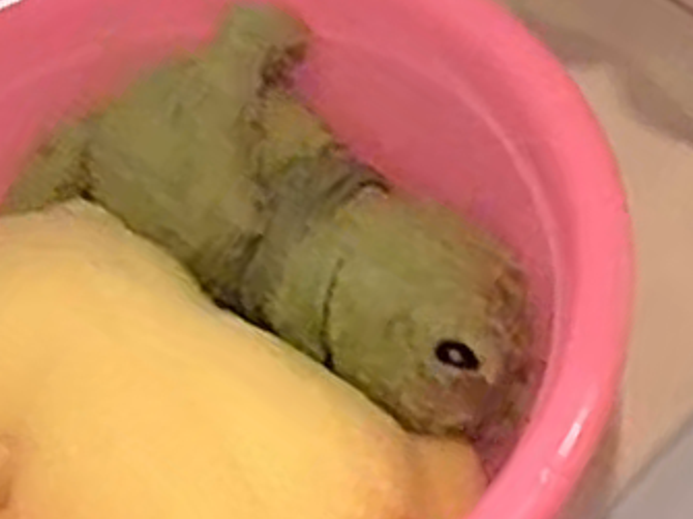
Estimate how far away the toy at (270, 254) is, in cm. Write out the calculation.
Edges: (47, 132), (531, 393)
True span: about 22.5 cm
Span in pixels = sqrt((531 - 47)^2 + (393 - 132)^2) = 550 px
Focal length: about 1300 px
Depth = focal length * true span / span in pixels = 1300 * 22.5 / 550 = 53.2 cm
